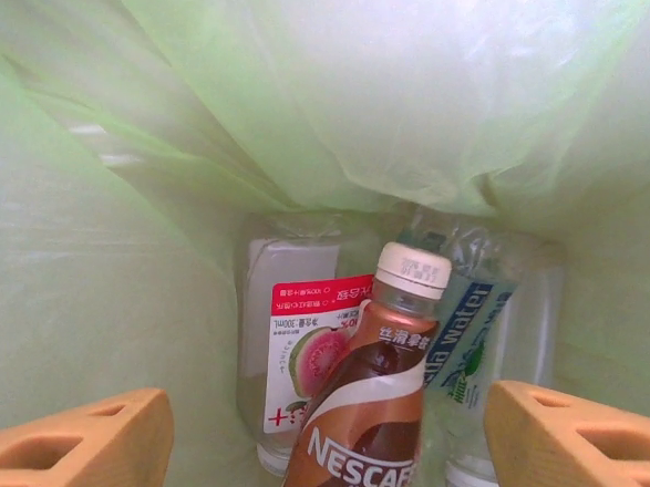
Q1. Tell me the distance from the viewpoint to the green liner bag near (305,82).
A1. 13.5 cm.

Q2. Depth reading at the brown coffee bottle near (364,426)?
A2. 18.2 cm.

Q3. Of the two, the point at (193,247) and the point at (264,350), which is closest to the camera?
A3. The point at (193,247).

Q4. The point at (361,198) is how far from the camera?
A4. 20.4 cm.

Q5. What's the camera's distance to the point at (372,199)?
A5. 20.7 cm.

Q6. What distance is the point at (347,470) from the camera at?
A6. 18.0 cm.

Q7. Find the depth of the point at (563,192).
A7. 19.0 cm.

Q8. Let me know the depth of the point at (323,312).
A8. 20.8 cm.

